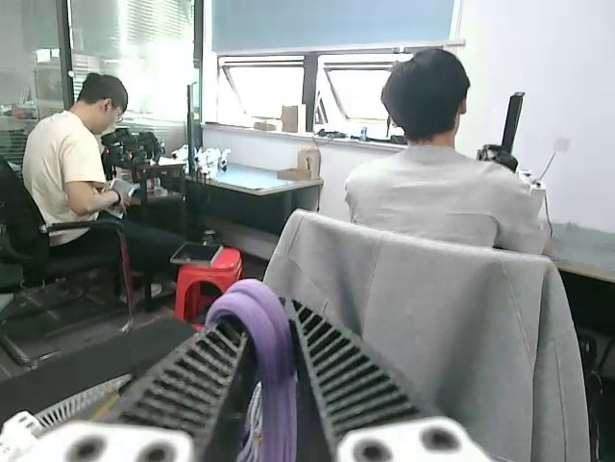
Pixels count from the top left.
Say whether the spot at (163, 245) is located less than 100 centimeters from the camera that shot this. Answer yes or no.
No
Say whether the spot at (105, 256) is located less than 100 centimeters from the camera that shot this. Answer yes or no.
No
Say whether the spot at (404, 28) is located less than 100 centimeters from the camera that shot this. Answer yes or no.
No
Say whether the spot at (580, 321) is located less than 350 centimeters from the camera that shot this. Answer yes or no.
Yes
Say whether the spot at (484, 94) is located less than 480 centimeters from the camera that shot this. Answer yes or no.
Yes
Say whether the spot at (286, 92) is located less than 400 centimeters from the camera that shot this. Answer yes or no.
Yes
